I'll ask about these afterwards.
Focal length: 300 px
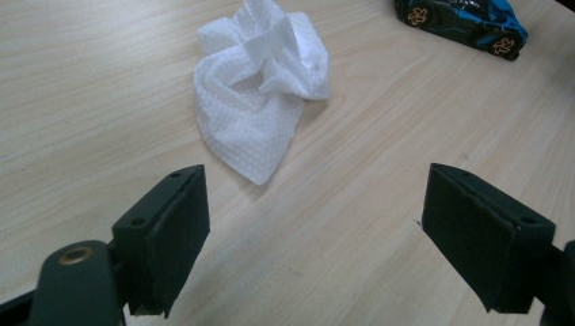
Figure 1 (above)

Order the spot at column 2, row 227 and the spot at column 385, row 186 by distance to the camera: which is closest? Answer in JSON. {"estimate": "spot at column 2, row 227"}
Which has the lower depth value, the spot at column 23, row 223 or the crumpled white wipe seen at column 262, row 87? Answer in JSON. {"estimate": "spot at column 23, row 223"}
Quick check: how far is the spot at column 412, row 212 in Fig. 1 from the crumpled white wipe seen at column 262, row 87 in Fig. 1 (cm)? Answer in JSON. {"estimate_cm": 11.3}
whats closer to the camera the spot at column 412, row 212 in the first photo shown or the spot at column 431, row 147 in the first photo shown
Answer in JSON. {"estimate": "spot at column 412, row 212 in the first photo shown"}
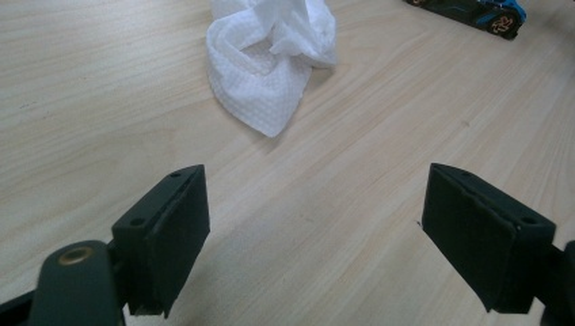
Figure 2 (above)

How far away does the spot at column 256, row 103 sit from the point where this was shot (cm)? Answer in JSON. {"estimate_cm": 16.1}
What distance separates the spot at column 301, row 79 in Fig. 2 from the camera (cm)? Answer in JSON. {"estimate_cm": 18.5}
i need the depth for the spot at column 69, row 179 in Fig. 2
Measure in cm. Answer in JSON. {"estimate_cm": 12.7}
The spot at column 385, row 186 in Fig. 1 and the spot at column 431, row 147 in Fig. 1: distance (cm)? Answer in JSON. {"estimate_cm": 5.4}
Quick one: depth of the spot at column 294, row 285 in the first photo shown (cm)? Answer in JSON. {"estimate_cm": 13.5}
